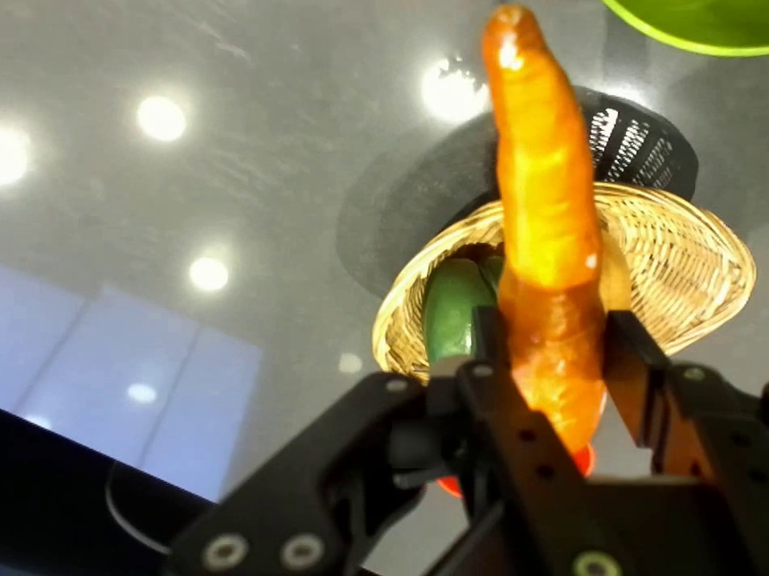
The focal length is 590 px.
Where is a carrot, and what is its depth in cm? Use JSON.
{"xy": [547, 214], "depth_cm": 15.0}
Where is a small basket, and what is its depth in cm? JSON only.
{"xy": [689, 263], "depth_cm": 38.5}
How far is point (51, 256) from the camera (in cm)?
42.8
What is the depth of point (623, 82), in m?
0.344
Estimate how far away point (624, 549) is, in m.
0.072
